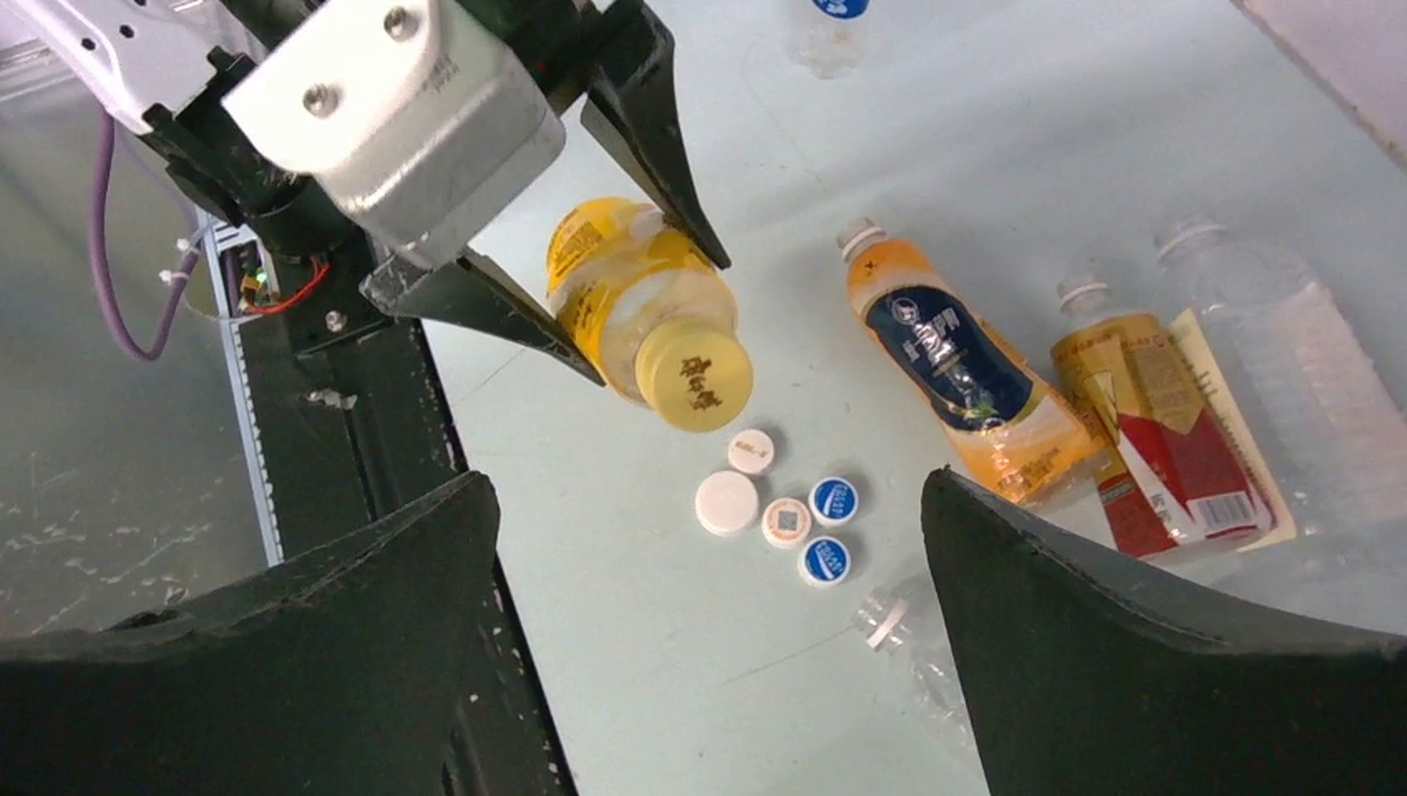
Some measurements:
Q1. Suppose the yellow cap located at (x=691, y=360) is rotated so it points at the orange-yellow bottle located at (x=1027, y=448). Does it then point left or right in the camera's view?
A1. right

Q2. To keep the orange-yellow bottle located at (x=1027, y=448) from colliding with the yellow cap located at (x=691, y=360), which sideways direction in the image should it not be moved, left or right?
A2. left

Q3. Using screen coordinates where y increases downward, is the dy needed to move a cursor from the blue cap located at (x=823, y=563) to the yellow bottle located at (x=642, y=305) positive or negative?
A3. negative

